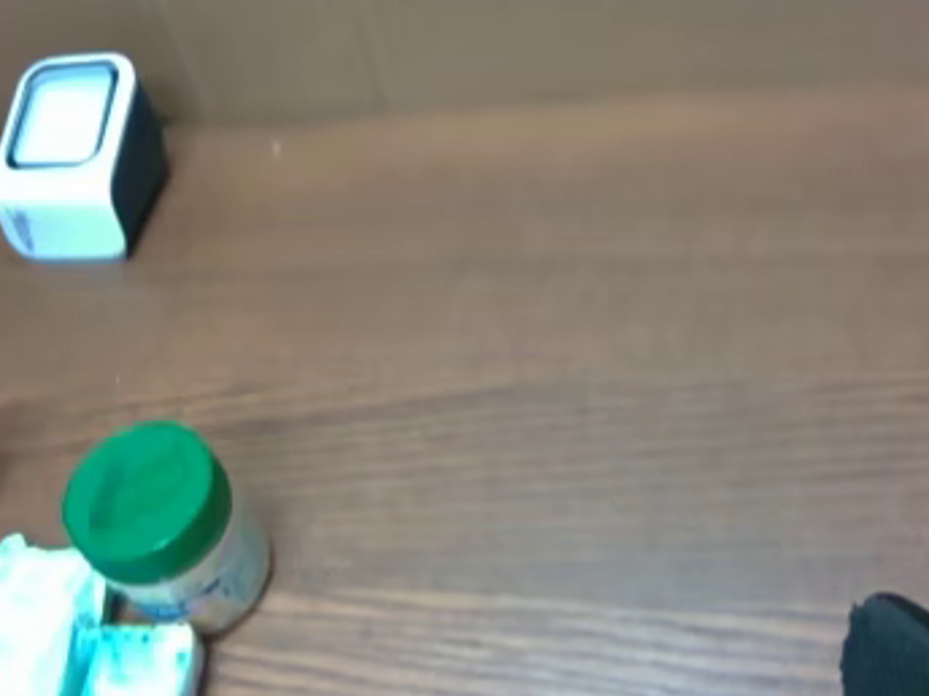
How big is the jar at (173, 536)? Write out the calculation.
True size ≈ 9.9 cm
Edges: (101, 446), (239, 618)
Apparent size = √((239 - 101)² + (618 - 446)²) = 221 px
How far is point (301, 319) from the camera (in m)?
0.53
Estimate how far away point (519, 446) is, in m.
0.44
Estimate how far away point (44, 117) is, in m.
0.59
